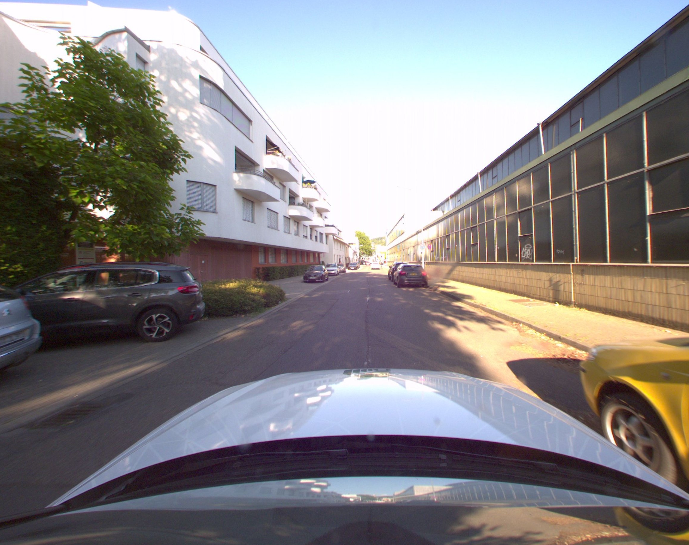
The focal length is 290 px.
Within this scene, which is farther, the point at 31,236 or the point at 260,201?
the point at 260,201

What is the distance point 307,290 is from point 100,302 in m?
11.6

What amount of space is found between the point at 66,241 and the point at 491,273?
16231 millimetres

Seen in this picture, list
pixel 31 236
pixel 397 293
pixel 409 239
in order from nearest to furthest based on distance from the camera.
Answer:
pixel 31 236 → pixel 397 293 → pixel 409 239

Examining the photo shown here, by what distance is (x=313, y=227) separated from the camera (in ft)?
129

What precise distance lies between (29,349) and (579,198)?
11.6 meters

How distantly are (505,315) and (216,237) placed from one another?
16.3 m

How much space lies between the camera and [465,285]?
1566 cm

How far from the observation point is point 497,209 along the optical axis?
1222 cm

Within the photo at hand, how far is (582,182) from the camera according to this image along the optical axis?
23.2 feet

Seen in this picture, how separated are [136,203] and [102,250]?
3058mm

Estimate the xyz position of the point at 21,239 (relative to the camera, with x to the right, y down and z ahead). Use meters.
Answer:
(-9.40, -0.97, 9.09)

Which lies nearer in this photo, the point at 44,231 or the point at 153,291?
the point at 153,291

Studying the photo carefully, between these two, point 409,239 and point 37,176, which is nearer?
point 37,176

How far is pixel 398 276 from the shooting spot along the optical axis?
56.0ft

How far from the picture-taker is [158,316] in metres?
6.57

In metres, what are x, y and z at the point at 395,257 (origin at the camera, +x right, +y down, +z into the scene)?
(10.68, -3.16, 58.83)

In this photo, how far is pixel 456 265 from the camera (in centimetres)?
1787

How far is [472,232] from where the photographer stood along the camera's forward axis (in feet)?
50.3

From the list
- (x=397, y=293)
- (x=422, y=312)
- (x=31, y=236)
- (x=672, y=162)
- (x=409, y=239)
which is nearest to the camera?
(x=672, y=162)

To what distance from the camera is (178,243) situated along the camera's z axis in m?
12.4

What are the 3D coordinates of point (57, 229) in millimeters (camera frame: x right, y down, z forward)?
(-9250, -1406, 9982)

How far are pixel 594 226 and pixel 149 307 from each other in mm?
10592
